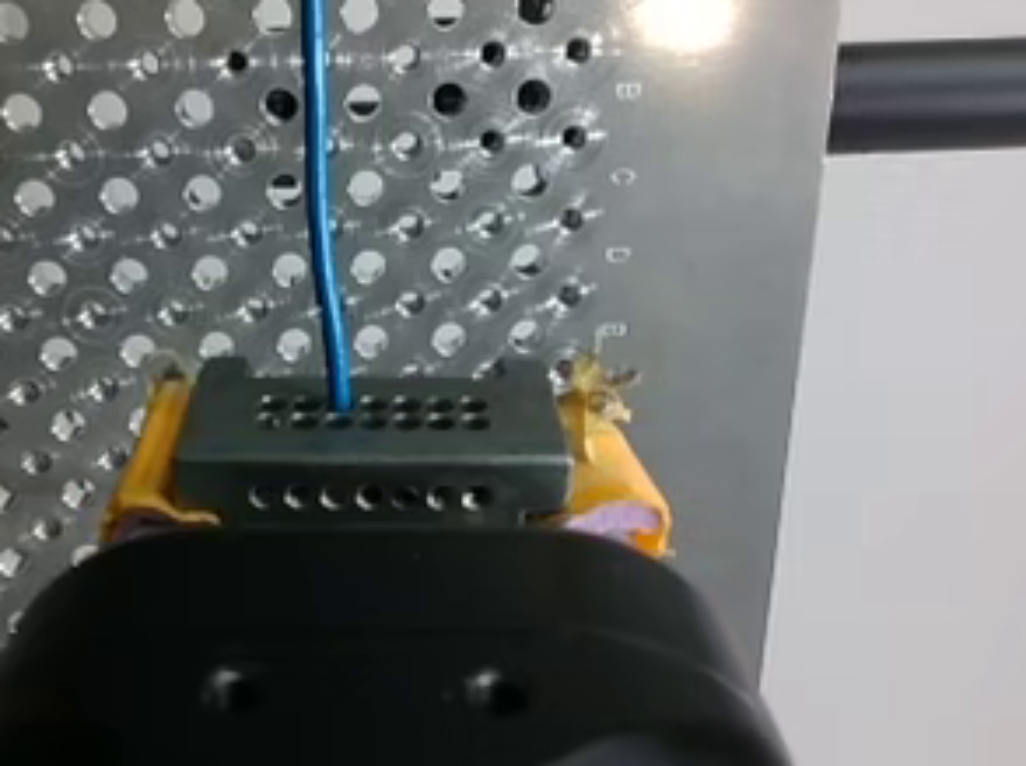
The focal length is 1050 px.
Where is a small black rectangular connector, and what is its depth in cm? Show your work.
Location: (446, 449)
Endpoints: (180, 442), (565, 442)
Size in pixels = 565 − 180 = 385 px
Physical size ≈ 4.1 cm
Depth = focal length × physical size / size in pixels = 1050 × 4.1 / 385 = 11.2 cm
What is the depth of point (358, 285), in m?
0.279
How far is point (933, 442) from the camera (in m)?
0.364
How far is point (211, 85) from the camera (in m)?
0.250
